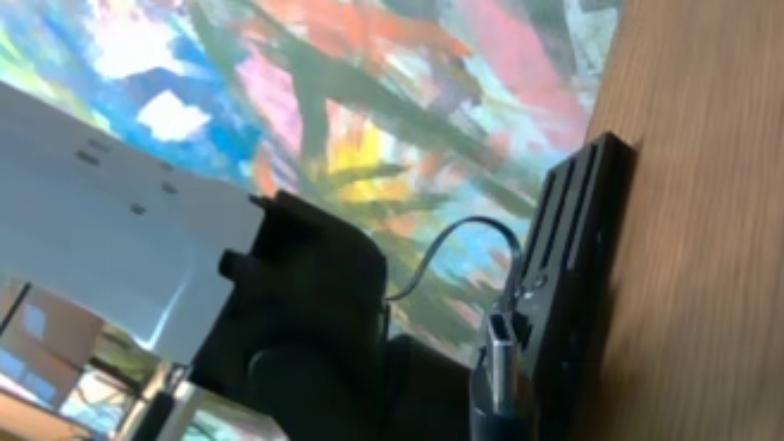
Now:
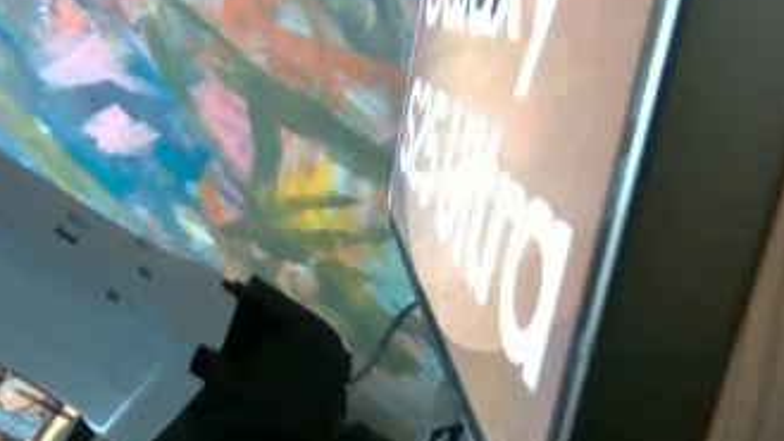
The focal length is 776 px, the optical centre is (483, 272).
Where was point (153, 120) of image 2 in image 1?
[204, 103]
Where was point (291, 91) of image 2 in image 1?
[334, 61]
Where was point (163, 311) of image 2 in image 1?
[200, 218]
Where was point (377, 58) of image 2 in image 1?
[415, 18]
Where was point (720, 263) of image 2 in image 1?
moved
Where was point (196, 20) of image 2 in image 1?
out of view
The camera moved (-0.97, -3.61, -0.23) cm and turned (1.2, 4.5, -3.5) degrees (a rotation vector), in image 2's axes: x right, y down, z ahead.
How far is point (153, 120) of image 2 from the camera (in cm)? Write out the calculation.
Same point in image 1: (204, 103)
Lens distortion: small
With the camera's turn undone = (204, 103) rotated by (-1.2, -4.5, 3.5) degrees = (145, 96)
Parallax in y = 96 − 120 = -24 px
Pixels from centre = 96 − 272 = -176 px
Depth = (focal length × move down − pixels from centre × move ahead) / parallax = (776 × (-3.61) − (-176) × (-0.23)) / (-24) = (-2801.36 − 40.48) / (-24) = -2841.84 / (-24) = 118.4 cm
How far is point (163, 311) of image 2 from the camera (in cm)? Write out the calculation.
Same point in image 1: (200, 218)
Lens distortion: small
With the camera's turn undone = (200, 218) rotated by (-1.2, -4.5, 3.5) degrees = (133, 213)
Parallax in y = 213 − 311 = -98 px
Pixels from centre = 213 − 272 = -59 px
Depth = (focal length × move down − pixels from centre × move ahead) / parallax = (776 × (-3.61) − (-59) × (-0.23)) / (-98) = (-2801.36 − 13.57) / (-98) = -2814.93 / (-98) = 28.7 cm
